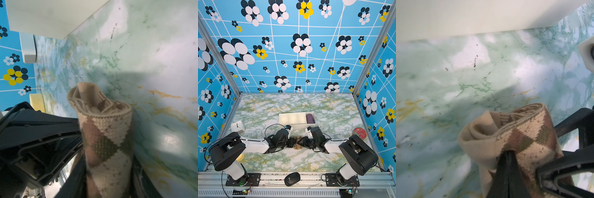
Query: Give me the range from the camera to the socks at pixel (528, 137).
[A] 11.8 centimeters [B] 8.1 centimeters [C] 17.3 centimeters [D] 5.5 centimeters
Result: [B]
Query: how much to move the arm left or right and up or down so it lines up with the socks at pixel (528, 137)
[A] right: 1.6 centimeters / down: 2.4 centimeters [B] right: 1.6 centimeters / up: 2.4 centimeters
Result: [B]
